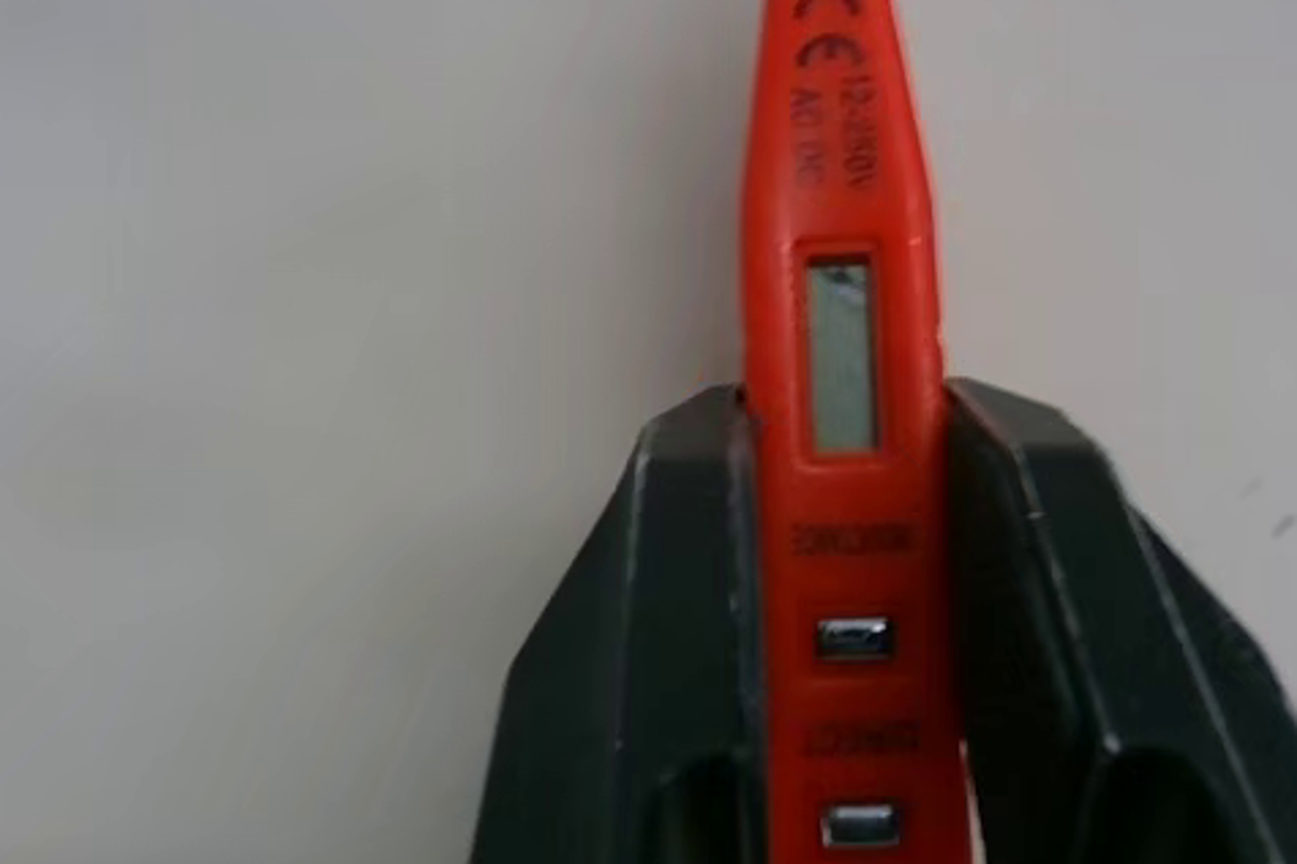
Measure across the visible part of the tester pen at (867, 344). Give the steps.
True span ≈ 1.6 cm
Opposite edges: (746, 350), (942, 341)
Apparent span = sqrt((942 - 746)^2 + (350 - 341)^2) = 196 px
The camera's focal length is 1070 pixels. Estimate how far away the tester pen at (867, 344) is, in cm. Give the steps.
Depth = focal length * true span / apparent span = 1070 * 1.6 / 196 = 8.7 cm
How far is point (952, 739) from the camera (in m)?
0.081
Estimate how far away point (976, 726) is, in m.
0.075
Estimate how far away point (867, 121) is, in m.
0.090
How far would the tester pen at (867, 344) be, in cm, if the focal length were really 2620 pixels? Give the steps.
Depth = focal length * true span / apparent span = 2620 * 1.6 / 196 = 21.4 cm
